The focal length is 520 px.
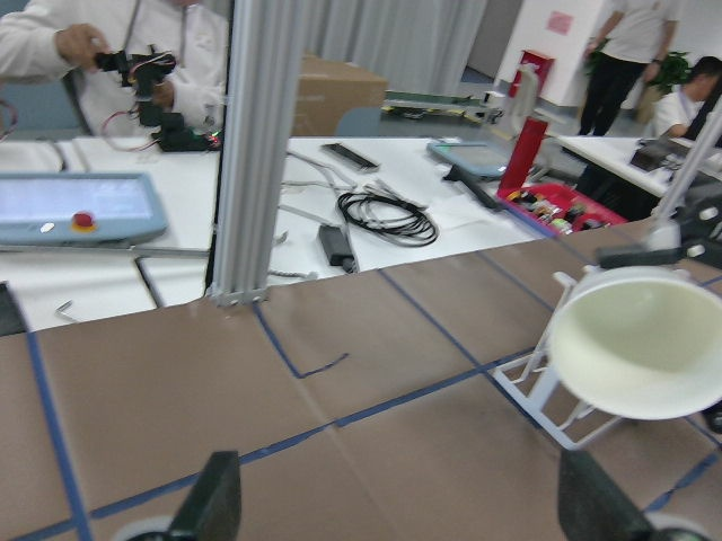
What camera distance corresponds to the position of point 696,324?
1.246 ft

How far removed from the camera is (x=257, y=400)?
0.513 meters

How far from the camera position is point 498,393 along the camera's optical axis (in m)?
0.602

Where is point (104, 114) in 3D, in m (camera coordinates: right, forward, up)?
(-0.512, 1.019, 0.305)

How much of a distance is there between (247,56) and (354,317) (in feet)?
1.020

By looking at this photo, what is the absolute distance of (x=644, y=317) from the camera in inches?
16.09

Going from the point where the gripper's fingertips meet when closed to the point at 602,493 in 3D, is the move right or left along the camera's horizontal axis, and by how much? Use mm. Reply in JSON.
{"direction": "right", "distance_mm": 43}

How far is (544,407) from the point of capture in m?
0.605

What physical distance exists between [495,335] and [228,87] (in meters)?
0.434

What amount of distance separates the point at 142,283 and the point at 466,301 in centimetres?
40.9

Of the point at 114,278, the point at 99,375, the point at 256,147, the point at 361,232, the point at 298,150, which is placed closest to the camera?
the point at 99,375

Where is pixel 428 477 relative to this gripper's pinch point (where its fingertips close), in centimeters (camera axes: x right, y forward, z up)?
(4.8, 33.9, -14.1)

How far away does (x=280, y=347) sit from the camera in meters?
0.570

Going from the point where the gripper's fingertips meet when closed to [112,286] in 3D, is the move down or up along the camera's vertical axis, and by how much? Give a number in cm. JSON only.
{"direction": "up", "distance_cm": 4.0}

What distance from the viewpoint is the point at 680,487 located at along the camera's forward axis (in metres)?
0.568

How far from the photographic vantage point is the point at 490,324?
0.689m

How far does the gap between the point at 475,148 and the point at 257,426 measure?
950 mm

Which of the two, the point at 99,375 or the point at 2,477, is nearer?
the point at 2,477

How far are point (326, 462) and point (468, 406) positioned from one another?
0.586ft

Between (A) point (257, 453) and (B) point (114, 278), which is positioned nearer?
(A) point (257, 453)

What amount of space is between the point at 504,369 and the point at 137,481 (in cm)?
41.5

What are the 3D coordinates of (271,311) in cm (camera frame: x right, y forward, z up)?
(-11.0, 60.7, -4.9)

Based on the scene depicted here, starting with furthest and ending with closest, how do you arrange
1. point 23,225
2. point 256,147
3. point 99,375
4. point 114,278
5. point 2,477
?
1. point 23,225
2. point 114,278
3. point 256,147
4. point 99,375
5. point 2,477

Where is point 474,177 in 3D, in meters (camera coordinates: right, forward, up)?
(0.235, 1.131, 0.200)

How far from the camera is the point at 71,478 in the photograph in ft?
1.371

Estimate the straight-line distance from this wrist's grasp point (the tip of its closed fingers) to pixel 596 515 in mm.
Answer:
57

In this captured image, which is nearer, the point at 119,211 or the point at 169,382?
the point at 169,382
